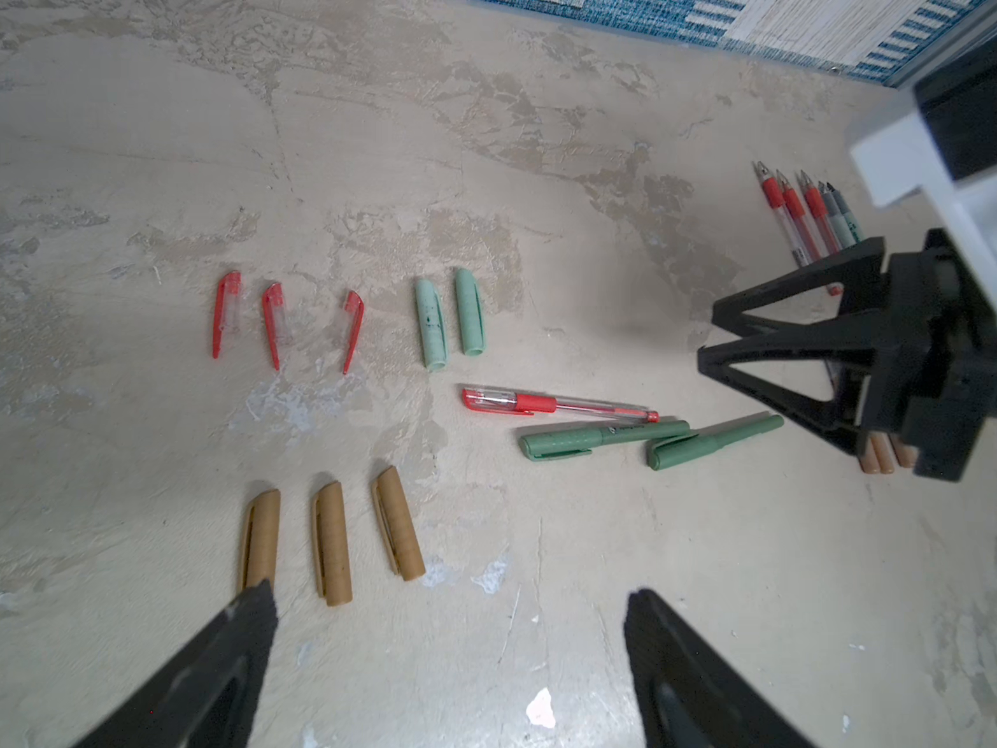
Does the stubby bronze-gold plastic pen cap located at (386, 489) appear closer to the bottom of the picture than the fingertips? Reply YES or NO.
NO.
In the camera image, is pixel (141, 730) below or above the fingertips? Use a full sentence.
In the camera image, pixel (141, 730) is below the fingertips.
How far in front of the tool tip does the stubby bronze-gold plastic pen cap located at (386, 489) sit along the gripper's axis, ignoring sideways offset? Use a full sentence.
Looking down the gripper's axis, the fingertips are behind the stubby bronze-gold plastic pen cap located at (386, 489) by 0.128 m.
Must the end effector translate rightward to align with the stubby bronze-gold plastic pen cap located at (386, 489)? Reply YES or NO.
NO
